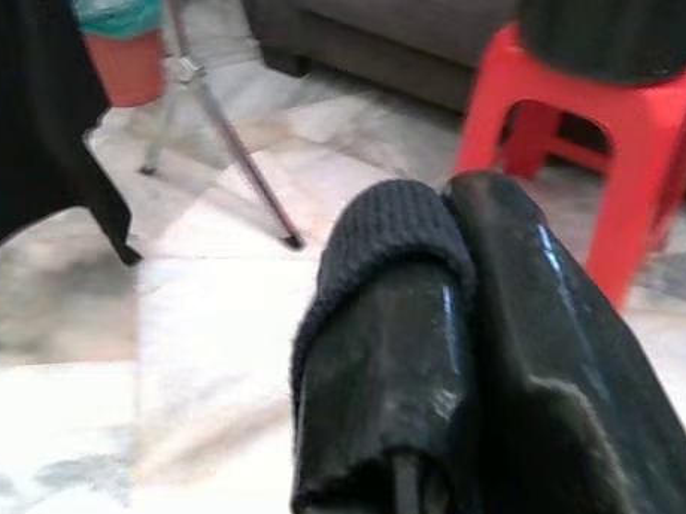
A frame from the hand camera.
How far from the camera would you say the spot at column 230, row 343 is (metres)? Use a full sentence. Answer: The spot at column 230, row 343 appears at a camera distance of 0.987 m.
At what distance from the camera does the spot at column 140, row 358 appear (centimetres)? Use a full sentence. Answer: Measured from the camera, the spot at column 140, row 358 is 97.3 cm away.
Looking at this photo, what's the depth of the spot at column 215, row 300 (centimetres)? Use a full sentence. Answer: From the lens, the spot at column 215, row 300 is about 104.9 cm away.
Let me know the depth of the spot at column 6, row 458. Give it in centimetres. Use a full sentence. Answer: The distance from the camera to the spot at column 6, row 458 is 87.1 cm.
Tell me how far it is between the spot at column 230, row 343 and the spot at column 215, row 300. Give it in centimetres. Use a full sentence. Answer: A straight line from the spot at column 230, row 343 to the spot at column 215, row 300 would be 9.7 cm long.
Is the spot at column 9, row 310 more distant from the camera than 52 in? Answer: Nope.
